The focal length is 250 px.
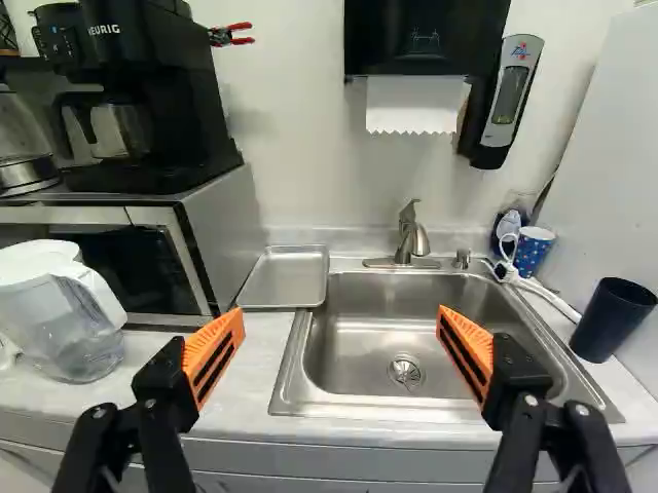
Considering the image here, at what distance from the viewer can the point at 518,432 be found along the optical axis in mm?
91

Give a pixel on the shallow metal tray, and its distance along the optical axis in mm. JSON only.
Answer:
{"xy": [286, 277], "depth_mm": 755}

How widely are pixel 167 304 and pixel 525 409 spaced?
0.62 metres

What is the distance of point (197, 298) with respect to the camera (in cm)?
51.6

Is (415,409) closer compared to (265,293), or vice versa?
(415,409)

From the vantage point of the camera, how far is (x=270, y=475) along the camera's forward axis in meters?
0.47

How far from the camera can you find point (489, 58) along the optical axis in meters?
0.46

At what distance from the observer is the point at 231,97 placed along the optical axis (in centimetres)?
68.0

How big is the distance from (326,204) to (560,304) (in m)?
0.72

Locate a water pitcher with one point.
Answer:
(61, 313)

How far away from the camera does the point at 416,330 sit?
0.83 m

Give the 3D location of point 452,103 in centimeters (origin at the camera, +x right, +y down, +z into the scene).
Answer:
(24.2, -33.1, 51.9)

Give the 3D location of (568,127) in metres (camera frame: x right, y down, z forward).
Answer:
(0.647, -0.368, 0.675)

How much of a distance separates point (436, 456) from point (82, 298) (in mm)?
673

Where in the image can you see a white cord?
(546, 297)

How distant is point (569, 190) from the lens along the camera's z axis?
646 millimetres

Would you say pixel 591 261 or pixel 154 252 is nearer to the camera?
pixel 154 252

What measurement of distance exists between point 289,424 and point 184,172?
0.51 metres

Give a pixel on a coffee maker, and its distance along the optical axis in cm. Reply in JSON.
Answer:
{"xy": [134, 92], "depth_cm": 45.6}

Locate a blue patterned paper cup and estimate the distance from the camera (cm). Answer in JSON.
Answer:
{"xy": [533, 250], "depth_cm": 69.0}

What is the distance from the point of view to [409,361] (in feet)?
2.46

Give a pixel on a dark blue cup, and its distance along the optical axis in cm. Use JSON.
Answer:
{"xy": [614, 317], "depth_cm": 43.5}

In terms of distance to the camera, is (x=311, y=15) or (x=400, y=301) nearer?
(x=311, y=15)
